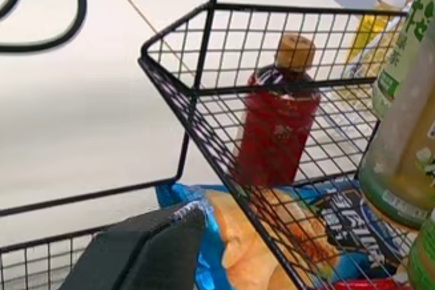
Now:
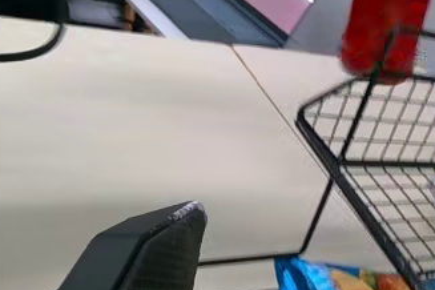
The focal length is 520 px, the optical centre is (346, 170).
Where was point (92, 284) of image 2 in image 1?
on the gripper
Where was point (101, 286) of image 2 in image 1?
on the gripper
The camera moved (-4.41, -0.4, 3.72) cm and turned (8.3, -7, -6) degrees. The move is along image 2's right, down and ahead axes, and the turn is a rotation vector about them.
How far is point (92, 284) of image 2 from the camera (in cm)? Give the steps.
Match in image 1: it moves with the camera, so can't triangulate
Depth by eye ≈ 6.7 cm
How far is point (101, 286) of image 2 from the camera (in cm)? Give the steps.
Match in image 1: it moves with the camera, so can't triangulate
Depth by eye ≈ 6.6 cm
